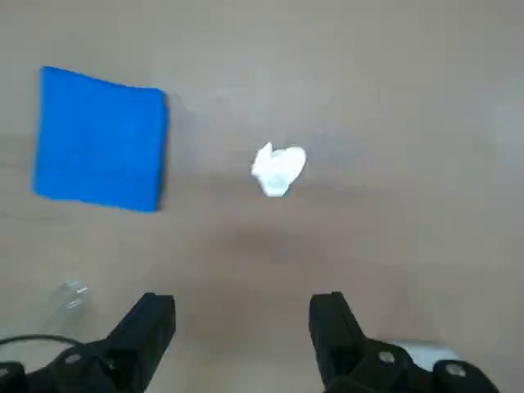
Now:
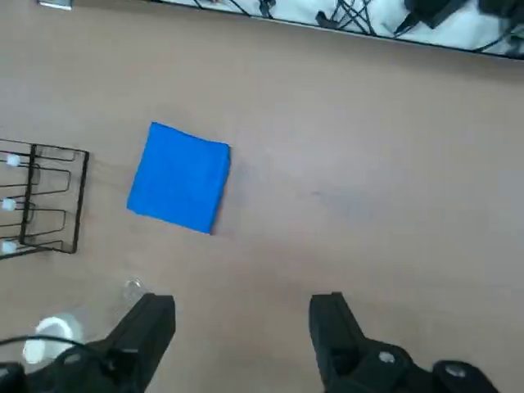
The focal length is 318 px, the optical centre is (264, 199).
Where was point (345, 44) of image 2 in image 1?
out of view
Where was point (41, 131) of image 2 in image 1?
out of view
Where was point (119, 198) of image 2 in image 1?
[21, 181]
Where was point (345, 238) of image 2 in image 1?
[327, 195]
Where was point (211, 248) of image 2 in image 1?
[161, 229]
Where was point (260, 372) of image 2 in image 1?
[244, 360]
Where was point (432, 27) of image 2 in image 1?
out of view
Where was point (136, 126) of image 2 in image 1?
[21, 75]
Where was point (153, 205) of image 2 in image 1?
[71, 184]
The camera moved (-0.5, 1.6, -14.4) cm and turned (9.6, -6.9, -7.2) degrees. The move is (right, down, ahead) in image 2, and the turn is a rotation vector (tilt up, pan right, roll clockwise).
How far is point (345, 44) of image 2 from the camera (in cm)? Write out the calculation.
In image 1: out of view, so can't triangulate
Depth by eye ≈ 62.3 cm
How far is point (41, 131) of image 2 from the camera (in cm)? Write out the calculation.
In image 1: out of view, so can't triangulate
Depth by eye ≈ 70.5 cm
